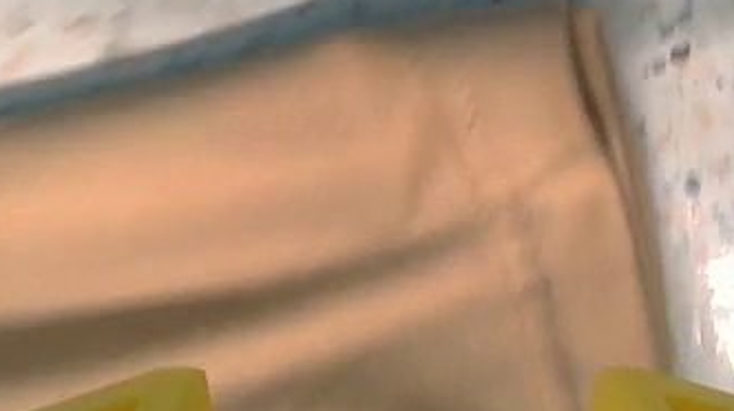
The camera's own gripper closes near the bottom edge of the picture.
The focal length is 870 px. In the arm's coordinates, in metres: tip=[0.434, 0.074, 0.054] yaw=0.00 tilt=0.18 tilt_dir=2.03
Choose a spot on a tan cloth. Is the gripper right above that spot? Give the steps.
Tan cloth: pixel (374, 228)
Spot straight below the gripper: (418, 237)
Offset right in the image: about -0.007 m
Offset up in the image: about 0.001 m
Image right, in the arm's axes = (cos(yaw), sin(yaw)) = (cos(0.00), sin(0.00)) = (1.000, 0.000)
Image up, in the arm's axes = (-sin(yaw), cos(yaw)) = (0.000, 1.000)
Move = offset right * image right + offset up * image up = -0.007 * (1.000, 0.000) + 0.001 * (0.000, 1.000) = (-0.007, 0.001) m
Goal = tip + move = (0.434, 0.074) + (-0.007, 0.001) = (0.427, 0.075) m
Distance to move = sqrt((-0.007)^2 + 0.001^2) = 0.007 m
Lined up (within 0.02 m)? 0.007 < 0.02, so yes
